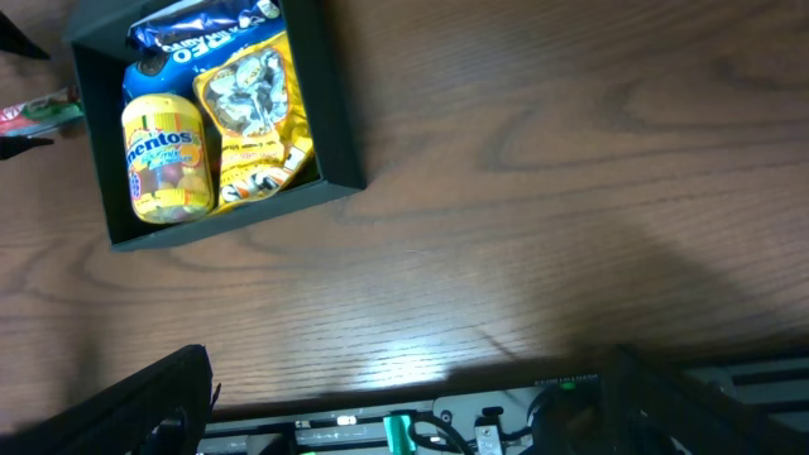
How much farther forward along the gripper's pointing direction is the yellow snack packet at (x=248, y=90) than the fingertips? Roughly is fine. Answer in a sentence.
Projected onto the approach axis, the distance from the fingertips to the yellow snack packet at (x=248, y=90) comes to 26 centimetres.
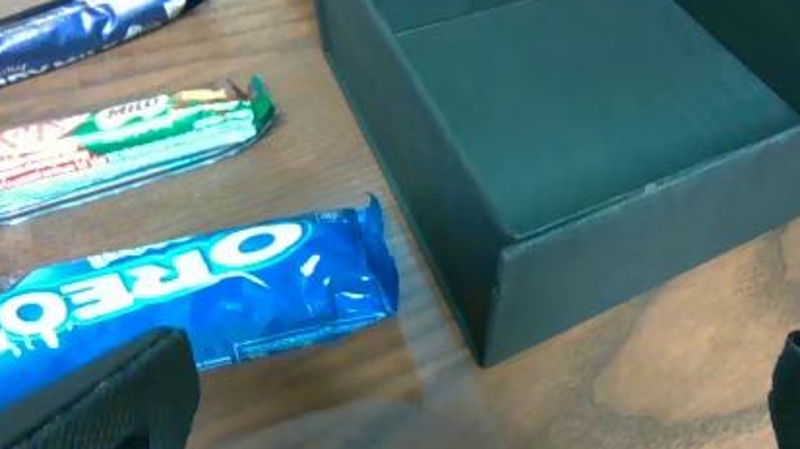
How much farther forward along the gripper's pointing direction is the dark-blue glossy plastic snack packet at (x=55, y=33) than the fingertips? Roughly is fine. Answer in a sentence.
Projected onto the approach axis, the distance from the fingertips to the dark-blue glossy plastic snack packet at (x=55, y=33) comes to 21 centimetres.
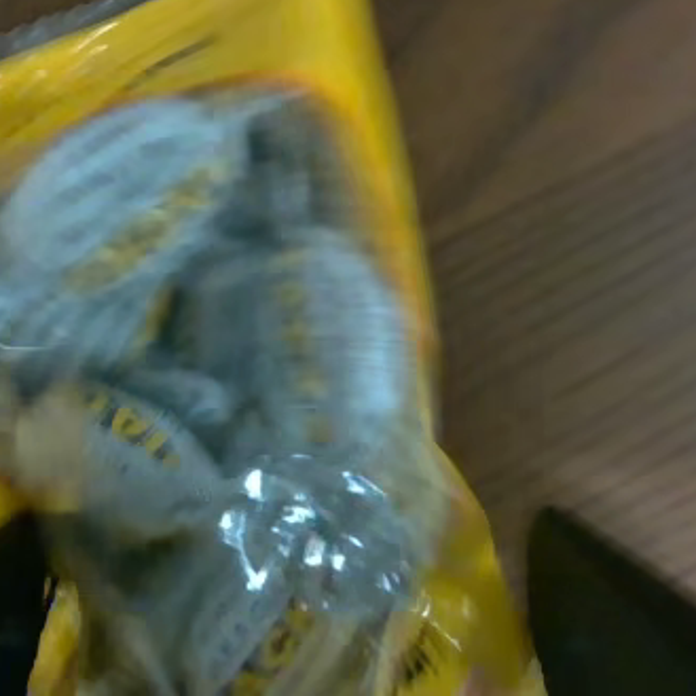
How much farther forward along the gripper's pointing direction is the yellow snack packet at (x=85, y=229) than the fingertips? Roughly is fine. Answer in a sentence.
Projected onto the approach axis, the distance from the fingertips to the yellow snack packet at (x=85, y=229) comes to 1 centimetre.
